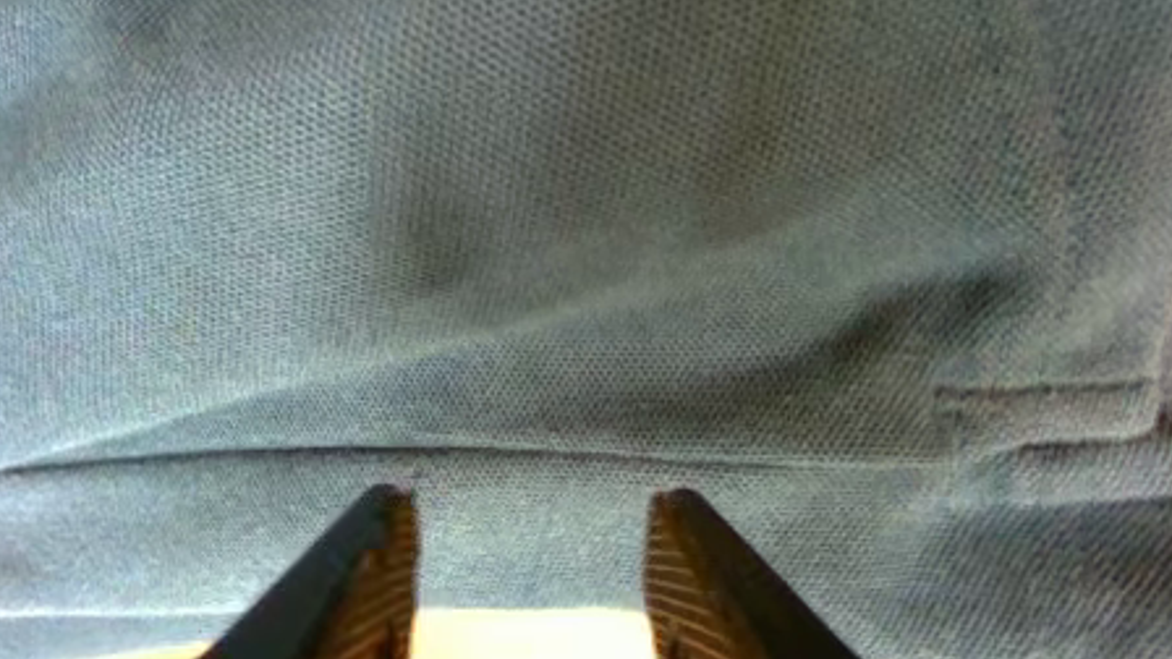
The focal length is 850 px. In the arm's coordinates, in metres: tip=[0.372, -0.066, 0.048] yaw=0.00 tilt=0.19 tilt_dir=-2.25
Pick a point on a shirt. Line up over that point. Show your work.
Shirt: pixel (487, 98)
Going straight down, the gripper lands at: (562, 307)
Offset right in the picture ~ -0.012 m
Offset up in the picture ~ 0.032 m
Picture right, in the arm's axes = (cos(yaw), sin(yaw)) = (cos(0.00), sin(0.00)) = (1.000, 0.000)
Picture up, in the arm's axes = (-sin(yaw), cos(yaw)) = (0.000, 1.000)
Move = offset right * picture right + offset up * picture up = -0.012 * (1.000, 0.000) + 0.032 * (0.000, 1.000) = (-0.012, 0.032) m
Goal = tip + move = (0.372, -0.066) + (-0.012, 0.032) = (0.360, -0.034) m
Distance to move = sqrt((-0.012)**2 + 0.032**2) = 0.034 m
Lined up to begin with (within 0.02 m)? 0.034 >= 0.02, so no
